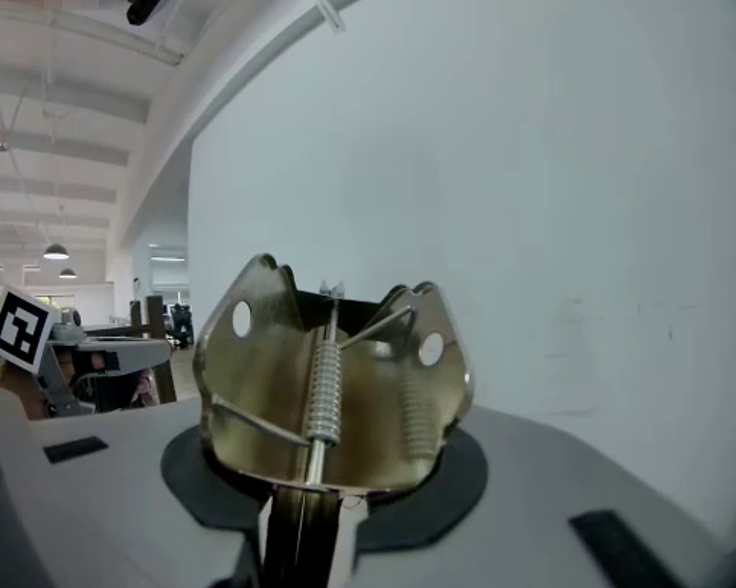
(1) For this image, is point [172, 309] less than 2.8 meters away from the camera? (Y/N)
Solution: N
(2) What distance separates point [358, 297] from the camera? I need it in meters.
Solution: 0.51
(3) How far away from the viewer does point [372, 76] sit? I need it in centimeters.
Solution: 44
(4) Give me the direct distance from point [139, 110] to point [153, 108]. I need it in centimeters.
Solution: 32
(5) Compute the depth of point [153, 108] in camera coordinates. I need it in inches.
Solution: 55
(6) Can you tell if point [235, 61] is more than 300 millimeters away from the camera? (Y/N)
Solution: Y
